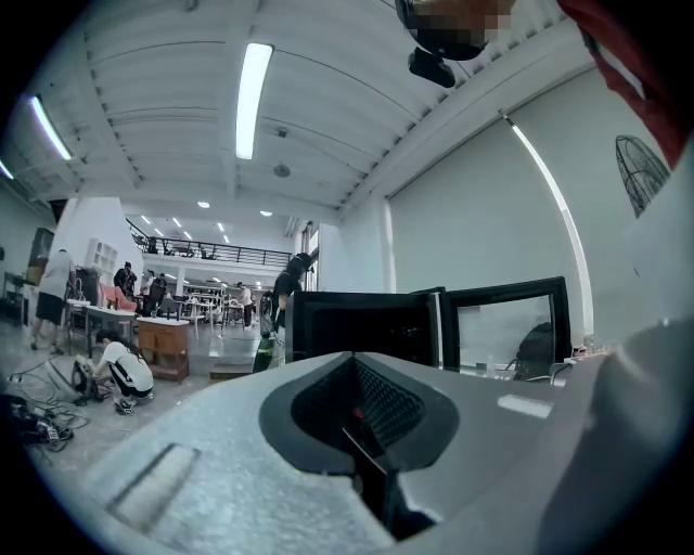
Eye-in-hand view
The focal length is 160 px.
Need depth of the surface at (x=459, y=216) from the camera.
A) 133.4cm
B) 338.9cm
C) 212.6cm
A

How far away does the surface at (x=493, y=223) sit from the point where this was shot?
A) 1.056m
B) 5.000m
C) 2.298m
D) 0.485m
A

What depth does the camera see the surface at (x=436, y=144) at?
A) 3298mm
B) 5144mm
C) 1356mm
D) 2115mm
C

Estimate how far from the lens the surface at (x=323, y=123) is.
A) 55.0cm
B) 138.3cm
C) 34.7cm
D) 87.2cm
B

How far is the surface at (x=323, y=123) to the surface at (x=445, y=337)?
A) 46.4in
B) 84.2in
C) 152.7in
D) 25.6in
B

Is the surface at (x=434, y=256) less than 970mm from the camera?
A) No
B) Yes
A

